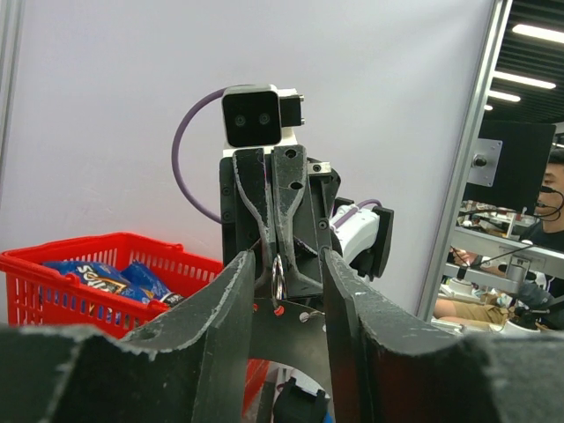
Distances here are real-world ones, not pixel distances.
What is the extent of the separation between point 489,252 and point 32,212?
1104mm

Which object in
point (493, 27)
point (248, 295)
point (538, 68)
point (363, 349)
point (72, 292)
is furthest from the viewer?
point (538, 68)

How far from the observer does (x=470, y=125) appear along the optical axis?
807mm

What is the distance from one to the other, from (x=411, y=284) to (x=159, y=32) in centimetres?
79.5

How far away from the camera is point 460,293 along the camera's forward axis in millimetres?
1576

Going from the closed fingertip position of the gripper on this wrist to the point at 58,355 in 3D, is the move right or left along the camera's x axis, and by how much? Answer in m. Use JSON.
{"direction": "left", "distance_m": 0.022}

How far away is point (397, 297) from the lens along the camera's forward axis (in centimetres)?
87.1

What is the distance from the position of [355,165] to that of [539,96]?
490.8cm

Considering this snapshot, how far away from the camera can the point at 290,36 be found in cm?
81.9

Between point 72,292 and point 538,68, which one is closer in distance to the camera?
point 72,292

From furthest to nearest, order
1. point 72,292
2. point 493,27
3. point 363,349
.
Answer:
point 493,27 → point 72,292 → point 363,349

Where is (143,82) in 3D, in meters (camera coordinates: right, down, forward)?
(-0.307, -0.287, 0.851)

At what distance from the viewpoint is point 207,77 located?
84.1 cm

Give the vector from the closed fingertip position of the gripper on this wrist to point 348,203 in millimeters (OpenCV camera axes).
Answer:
(101, -32, 440)

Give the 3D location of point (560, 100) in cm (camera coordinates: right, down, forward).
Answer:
(334.8, -134.4, 443.9)

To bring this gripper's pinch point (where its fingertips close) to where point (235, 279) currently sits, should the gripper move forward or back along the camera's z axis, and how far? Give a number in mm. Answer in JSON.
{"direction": "back", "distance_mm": 36}

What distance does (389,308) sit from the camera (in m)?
0.092

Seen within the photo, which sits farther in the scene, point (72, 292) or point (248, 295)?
point (72, 292)

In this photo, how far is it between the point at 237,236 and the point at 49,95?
836 millimetres

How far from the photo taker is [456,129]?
821mm

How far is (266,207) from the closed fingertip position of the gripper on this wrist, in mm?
71

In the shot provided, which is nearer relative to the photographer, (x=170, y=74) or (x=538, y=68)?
(x=170, y=74)

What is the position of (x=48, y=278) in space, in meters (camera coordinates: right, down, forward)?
(-0.351, 0.101, 0.578)

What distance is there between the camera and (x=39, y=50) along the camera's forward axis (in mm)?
853

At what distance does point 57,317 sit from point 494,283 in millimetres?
919

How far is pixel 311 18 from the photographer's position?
0.811m

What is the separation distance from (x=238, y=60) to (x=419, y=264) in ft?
2.004
